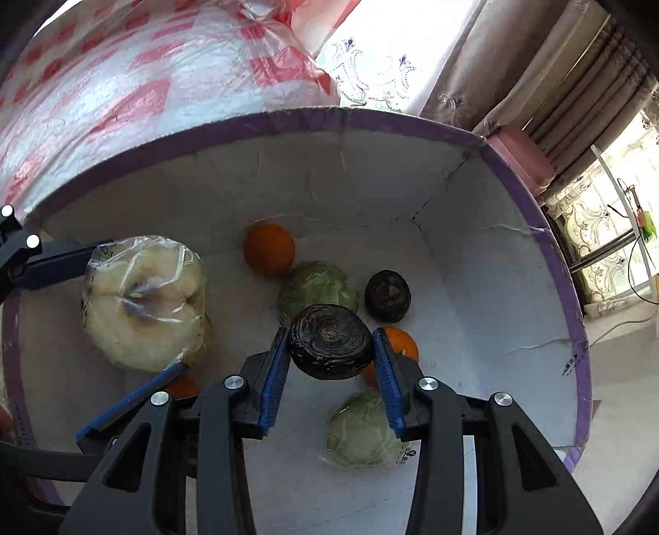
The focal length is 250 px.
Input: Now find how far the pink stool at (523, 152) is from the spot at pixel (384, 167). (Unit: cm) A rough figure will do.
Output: 87
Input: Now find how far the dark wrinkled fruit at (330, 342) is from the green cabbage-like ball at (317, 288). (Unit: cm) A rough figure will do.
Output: 6
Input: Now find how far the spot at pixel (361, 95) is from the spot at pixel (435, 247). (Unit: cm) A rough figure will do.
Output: 91
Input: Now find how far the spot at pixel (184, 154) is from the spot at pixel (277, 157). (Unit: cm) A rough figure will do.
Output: 5
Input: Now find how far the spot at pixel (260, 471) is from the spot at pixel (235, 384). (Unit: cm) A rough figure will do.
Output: 13
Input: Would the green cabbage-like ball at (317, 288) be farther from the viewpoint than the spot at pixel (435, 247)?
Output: no
